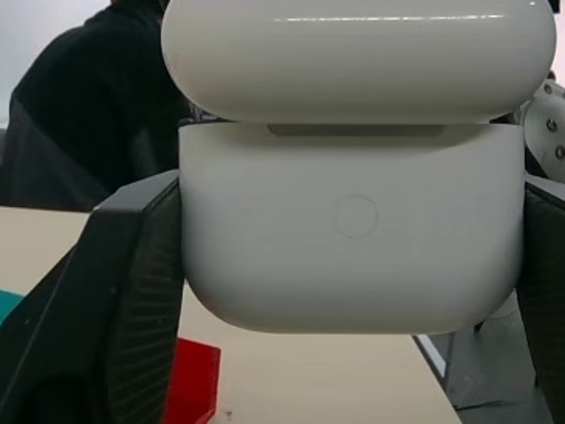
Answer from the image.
I'm checking: the open white case near (355, 167) further than 13 centimetres from the camera?
A) No
B) Yes
A)

Tell me how far into the scene the spot at (319, 209) sits, measured from the camera.
A) 36 centimetres
B) 9 centimetres
C) 18 centimetres
D) 4 centimetres
B)

Give the 3D distance separating the open white case near (355, 167) and the spot at (284, 150).
1 centimetre

Estimate how far from the lens the spot at (412, 254) is.
A) 8 centimetres
B) 17 centimetres
C) 70 centimetres
D) 35 centimetres
A)

Does the gap between the lens and the spot at (352, 167) exceed 5 centimetres?
A) No
B) Yes
B)

Guess how far the spot at (234, 115) is from the lens.
A) 2 centimetres
B) 1 centimetre
C) 4 centimetres
D) 8 centimetres
D)

Camera-to-spot at (284, 150) range?
A) 9 centimetres
B) 6 centimetres
A)

Would the spot at (472, 307) be more than 20 centimetres from the camera in this shot?
A) Yes
B) No
B)

